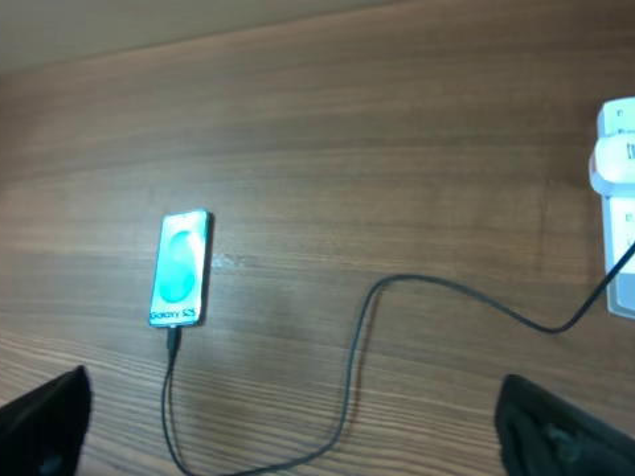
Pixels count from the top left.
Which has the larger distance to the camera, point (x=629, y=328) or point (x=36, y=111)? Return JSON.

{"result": "point (x=36, y=111)"}

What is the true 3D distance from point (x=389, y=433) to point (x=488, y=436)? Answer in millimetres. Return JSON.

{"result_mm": 82}

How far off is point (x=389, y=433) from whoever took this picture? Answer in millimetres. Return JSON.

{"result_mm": 388}

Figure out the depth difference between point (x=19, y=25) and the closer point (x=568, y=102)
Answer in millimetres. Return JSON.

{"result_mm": 256}

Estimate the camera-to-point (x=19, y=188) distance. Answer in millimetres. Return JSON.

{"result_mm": 681}

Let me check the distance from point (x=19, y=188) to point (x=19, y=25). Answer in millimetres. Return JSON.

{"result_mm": 295}

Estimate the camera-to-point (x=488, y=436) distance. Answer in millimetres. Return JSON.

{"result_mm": 366}

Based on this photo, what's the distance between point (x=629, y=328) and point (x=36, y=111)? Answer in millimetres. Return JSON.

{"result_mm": 917}

